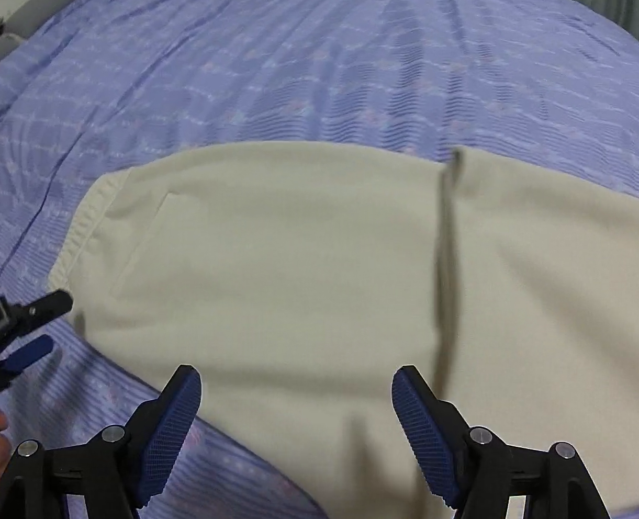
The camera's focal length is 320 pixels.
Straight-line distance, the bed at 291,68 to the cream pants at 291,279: 29 centimeters.
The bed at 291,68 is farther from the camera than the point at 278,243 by 14 centimeters.
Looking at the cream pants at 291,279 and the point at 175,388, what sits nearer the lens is the point at 175,388.
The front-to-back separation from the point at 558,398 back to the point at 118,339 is 5 centimeters.
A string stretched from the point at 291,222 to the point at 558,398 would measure 21 centimeters.
